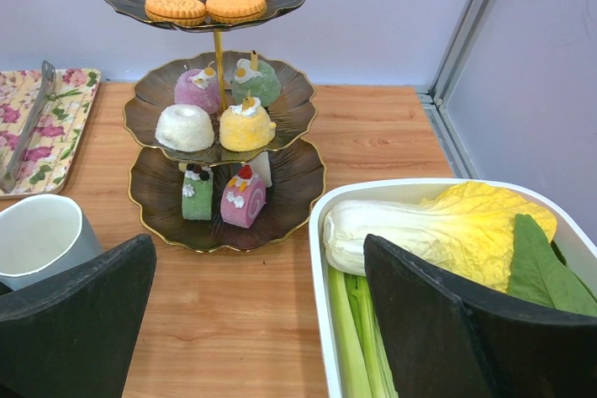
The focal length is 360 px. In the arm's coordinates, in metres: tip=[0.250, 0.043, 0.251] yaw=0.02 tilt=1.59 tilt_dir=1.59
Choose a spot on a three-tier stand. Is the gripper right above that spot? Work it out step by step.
Three-tier stand: pixel (204, 236)
Where the gripper would land: (252, 390)
Gap right in the image ≈ -0.060 m
Gap up in the image ≈ 0.159 m
Image right, in the arm's axes = (cos(yaw), sin(yaw)) = (cos(0.02), sin(0.02)) = (1.000, 0.020)
Image up, in the arm's axes = (-sin(yaw), cos(yaw)) = (-0.020, 1.000)
Move = gap right × image right + gap up × image up = -0.060 × (1.000, 0.020) + 0.159 × (-0.020, 1.000) = (-0.063, 0.158) m
Goal = tip + move = (0.250, 0.043) + (-0.063, 0.158) = (0.187, 0.201) m
Distance to move = √((-0.063)² + 0.158²) = 0.170 m
Lined up (within 0.02 m)? 0.170 ≥ 0.02, so no
